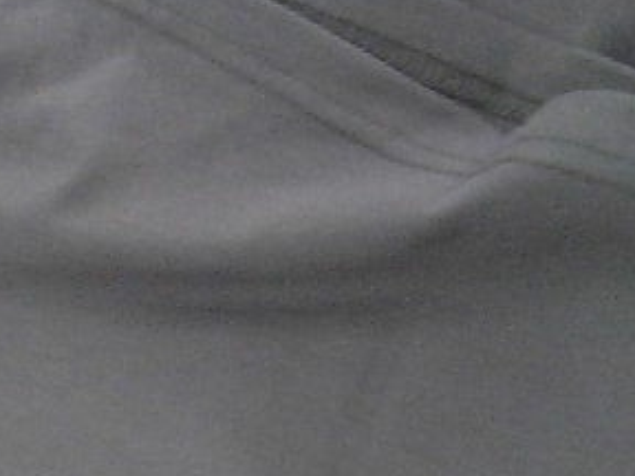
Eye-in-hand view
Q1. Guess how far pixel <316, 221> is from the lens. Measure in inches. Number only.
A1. 11.0

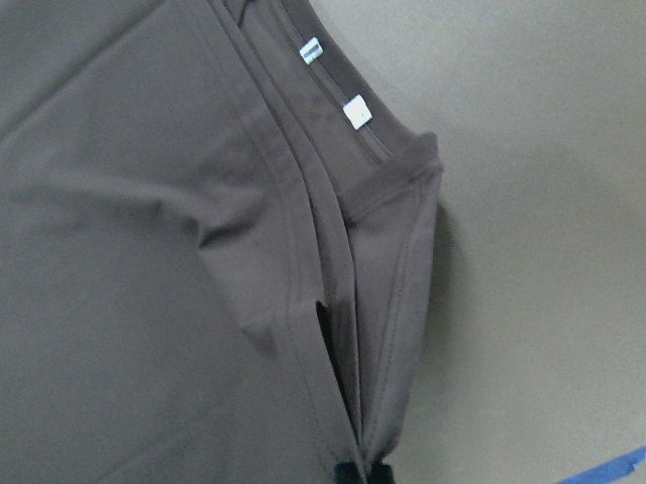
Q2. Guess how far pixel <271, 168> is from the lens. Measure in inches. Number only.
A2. 11.9

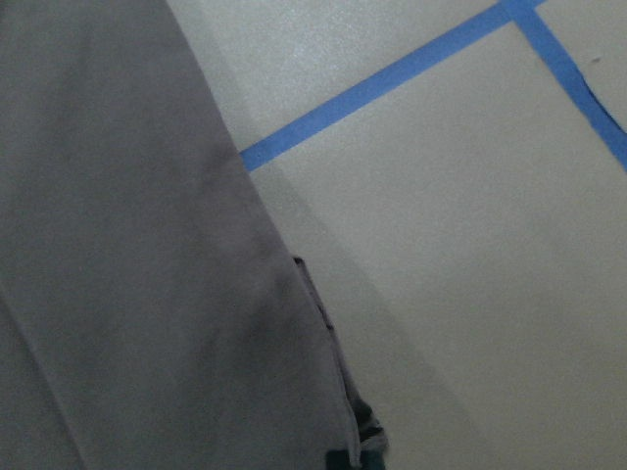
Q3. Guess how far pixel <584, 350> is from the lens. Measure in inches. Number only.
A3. 6.6

